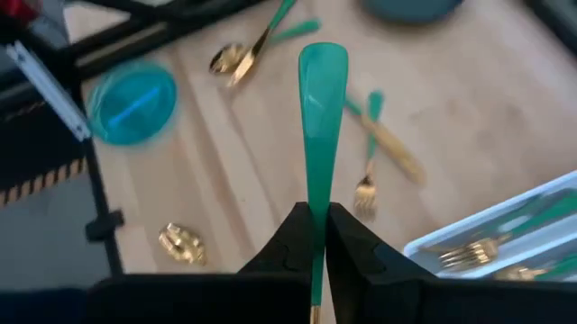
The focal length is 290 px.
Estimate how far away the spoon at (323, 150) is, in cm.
10.1
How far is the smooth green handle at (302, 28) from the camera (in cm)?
49.1
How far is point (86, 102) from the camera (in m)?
0.494
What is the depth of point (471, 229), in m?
0.356
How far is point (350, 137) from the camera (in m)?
0.428
